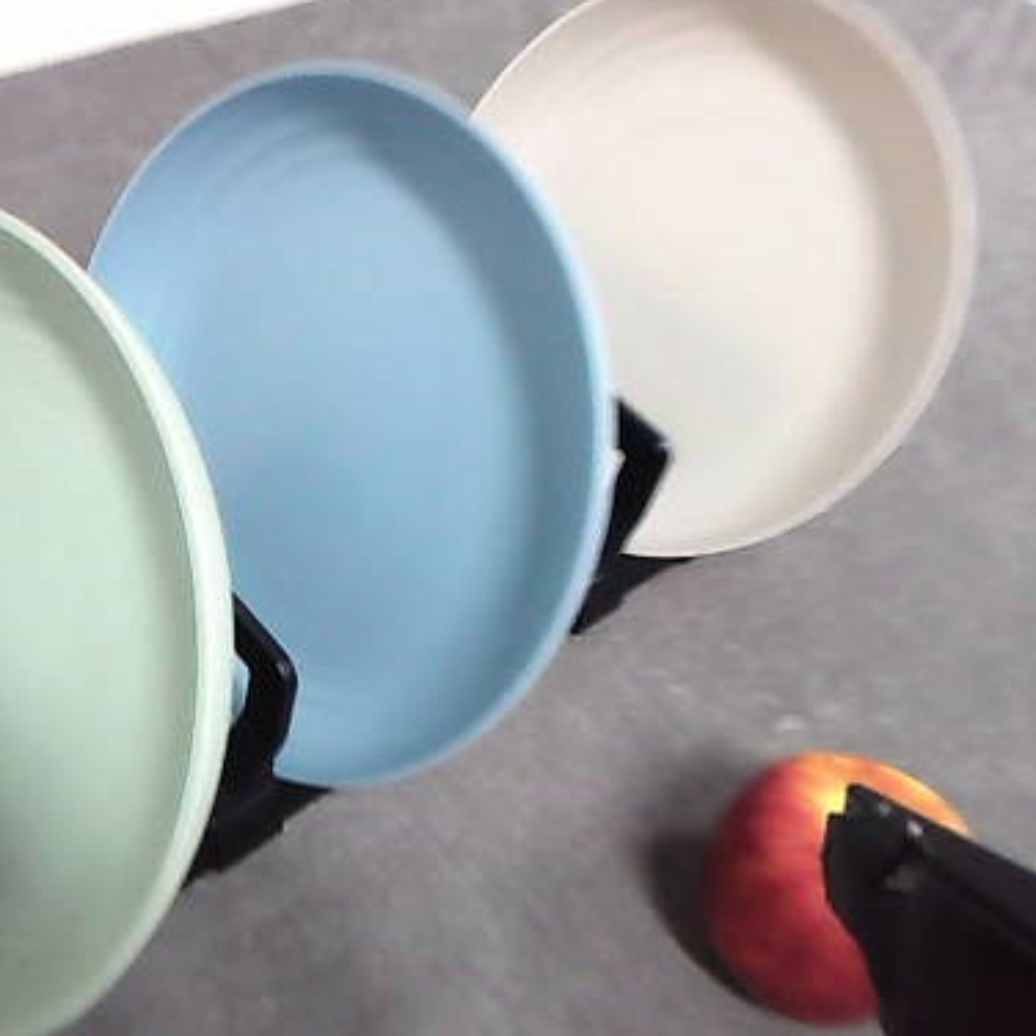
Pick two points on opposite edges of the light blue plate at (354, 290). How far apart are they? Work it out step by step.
Actual size ≈ 18.6 cm
Opposite edges: (265, 79), (501, 711)
Size in the image = √((501 - 265)² + (711 - 79)²) = 675 px
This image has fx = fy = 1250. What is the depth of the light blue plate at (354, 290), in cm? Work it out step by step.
Depth = focal length · actual size / size in the image = 1250 · 18.6 / 675 = 34.4 cm
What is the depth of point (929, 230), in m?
0.407
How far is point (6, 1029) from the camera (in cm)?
26.1
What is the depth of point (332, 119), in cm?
34.4
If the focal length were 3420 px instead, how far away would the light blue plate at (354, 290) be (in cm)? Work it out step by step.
Depth = focal length · actual size / size in the image = 3420 · 18.6 / 675 = 94.2 cm
